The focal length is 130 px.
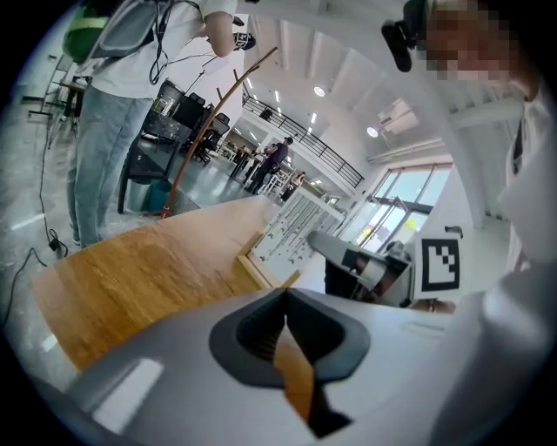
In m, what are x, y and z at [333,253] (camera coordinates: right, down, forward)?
(0.065, 0.039, 0.153)

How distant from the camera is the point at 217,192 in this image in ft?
5.557

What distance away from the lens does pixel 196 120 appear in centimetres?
177.1

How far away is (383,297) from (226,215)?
0.343 metres

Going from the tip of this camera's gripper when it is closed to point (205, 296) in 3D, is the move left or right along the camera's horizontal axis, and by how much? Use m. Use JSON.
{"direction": "left", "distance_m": 0.091}

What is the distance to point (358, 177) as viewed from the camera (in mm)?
5020

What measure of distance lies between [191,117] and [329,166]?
195.92 inches

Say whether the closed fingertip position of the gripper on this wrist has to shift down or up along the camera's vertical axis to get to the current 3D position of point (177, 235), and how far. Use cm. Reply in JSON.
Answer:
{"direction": "up", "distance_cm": 3.4}

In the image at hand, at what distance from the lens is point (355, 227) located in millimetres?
4496

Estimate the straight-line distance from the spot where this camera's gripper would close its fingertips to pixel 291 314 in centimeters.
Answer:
2.7

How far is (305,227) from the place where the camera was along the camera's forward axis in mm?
200

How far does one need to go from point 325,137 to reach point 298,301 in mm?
6053

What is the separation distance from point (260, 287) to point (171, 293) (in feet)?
0.411

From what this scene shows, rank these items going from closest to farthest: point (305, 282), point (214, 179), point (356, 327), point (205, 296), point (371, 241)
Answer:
point (356, 327)
point (205, 296)
point (305, 282)
point (214, 179)
point (371, 241)

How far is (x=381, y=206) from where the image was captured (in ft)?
13.141

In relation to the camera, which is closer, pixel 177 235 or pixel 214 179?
pixel 177 235

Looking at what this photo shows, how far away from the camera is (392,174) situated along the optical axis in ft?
14.019

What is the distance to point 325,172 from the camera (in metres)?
5.171

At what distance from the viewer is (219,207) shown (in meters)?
0.332

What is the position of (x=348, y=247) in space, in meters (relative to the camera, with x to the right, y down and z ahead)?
(0.079, 0.030, 0.143)

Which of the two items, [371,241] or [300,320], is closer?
[300,320]

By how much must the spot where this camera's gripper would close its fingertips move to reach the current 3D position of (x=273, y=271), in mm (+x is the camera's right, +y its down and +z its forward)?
(-19, 24, 90)

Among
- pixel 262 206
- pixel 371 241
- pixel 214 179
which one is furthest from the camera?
pixel 371 241

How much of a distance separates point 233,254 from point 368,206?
551.0 centimetres

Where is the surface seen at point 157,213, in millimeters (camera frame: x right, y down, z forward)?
(-1016, -72, 855)

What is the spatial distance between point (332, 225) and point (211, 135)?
10.211ft
